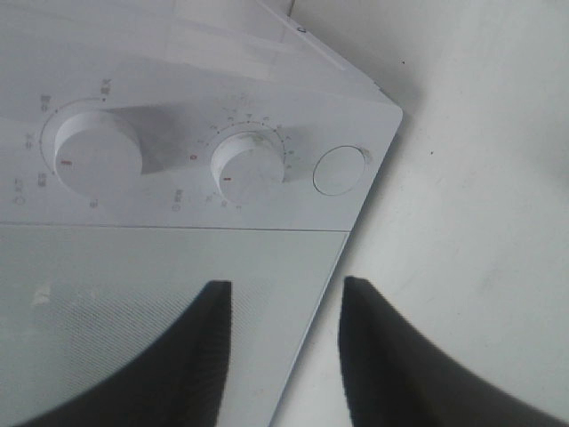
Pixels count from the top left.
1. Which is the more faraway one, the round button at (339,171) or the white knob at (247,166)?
The round button
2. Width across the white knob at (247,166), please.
1.4 in
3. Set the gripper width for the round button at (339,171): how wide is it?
1.4 in
